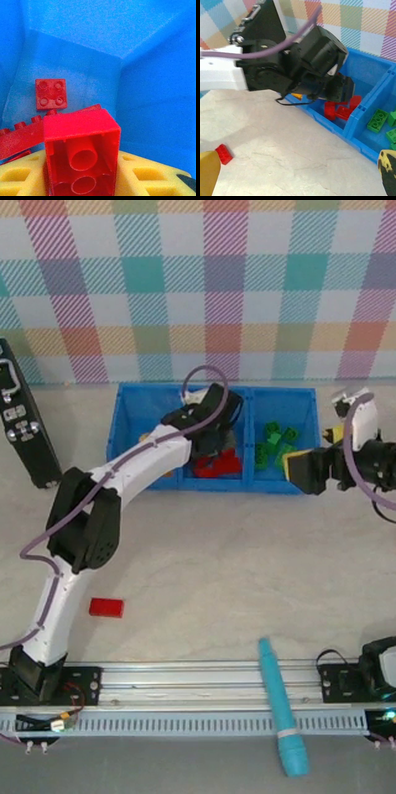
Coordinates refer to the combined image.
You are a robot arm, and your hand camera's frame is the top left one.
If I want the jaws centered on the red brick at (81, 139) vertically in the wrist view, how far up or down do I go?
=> 26mm up
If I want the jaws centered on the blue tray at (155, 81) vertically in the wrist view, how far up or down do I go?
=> 21mm up
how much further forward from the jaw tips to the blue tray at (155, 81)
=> ~72mm
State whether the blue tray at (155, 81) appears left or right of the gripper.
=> right
